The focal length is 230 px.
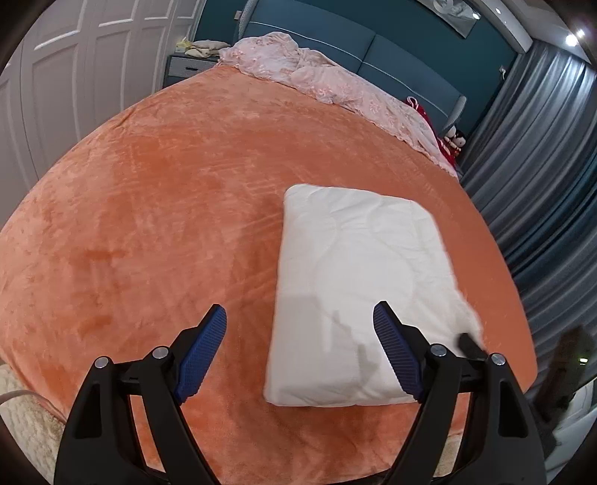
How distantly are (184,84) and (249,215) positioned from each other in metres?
0.746

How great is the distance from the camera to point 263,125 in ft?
2.045

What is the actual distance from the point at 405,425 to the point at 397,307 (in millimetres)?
230

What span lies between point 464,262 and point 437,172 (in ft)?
2.429

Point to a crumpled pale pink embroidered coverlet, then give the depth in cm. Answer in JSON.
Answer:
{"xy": [336, 78], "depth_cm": 109.4}

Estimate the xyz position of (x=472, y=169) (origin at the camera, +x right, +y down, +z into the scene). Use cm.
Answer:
(161.3, -68.1, 156.7)

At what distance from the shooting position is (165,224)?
30.9cm

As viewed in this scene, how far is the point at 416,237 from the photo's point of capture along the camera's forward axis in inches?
10.71

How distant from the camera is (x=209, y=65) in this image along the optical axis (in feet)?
3.872

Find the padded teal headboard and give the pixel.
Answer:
(392,49)

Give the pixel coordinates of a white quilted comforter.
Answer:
(358, 284)

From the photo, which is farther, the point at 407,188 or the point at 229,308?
the point at 407,188

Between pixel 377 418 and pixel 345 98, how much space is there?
1.390 m

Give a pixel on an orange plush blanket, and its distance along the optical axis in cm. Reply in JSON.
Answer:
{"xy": [157, 209], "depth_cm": 31.8}

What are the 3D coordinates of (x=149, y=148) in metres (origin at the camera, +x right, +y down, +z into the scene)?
(-0.317, -0.205, 0.391)

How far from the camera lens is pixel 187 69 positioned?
1.193m

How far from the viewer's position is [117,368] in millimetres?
60

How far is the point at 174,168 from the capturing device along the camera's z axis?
1.267 feet

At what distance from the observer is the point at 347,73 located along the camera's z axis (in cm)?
112.5

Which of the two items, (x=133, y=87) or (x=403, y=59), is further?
(x=403, y=59)

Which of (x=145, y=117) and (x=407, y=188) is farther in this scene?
(x=407, y=188)
